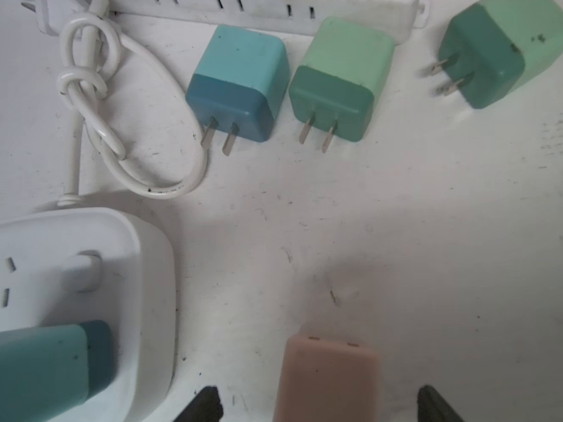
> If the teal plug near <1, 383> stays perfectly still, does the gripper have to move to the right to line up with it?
No.
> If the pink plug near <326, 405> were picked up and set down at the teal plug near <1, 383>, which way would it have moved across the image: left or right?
left
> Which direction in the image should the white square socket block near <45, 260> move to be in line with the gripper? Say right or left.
right
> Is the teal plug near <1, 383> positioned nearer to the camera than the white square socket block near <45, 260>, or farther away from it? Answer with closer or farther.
closer
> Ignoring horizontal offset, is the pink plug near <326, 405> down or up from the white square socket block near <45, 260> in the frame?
down
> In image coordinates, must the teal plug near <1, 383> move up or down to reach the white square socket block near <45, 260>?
up
